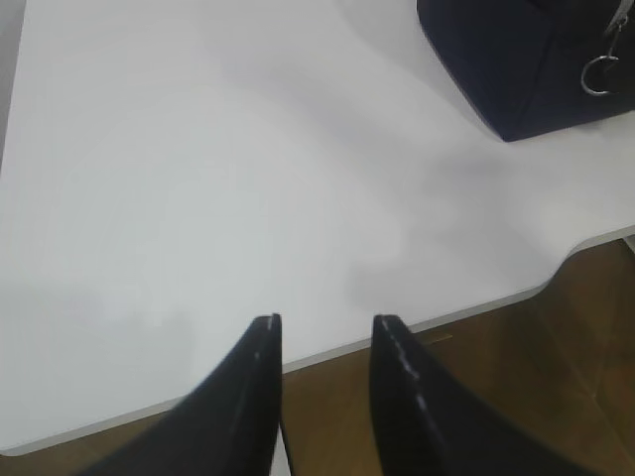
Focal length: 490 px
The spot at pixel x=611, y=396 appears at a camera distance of 109 centimeters.
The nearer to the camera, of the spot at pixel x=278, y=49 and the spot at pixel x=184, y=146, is the spot at pixel x=184, y=146.
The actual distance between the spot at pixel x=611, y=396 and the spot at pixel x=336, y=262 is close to 100 centimeters.
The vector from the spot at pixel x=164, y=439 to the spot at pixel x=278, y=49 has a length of 56 centimeters.
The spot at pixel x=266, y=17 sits 61 centimeters from the camera.
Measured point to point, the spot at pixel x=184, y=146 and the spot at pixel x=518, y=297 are 34 centimeters apart.
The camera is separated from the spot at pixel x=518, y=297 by 39 centimeters.
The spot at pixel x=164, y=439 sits 7 centimeters from the camera.
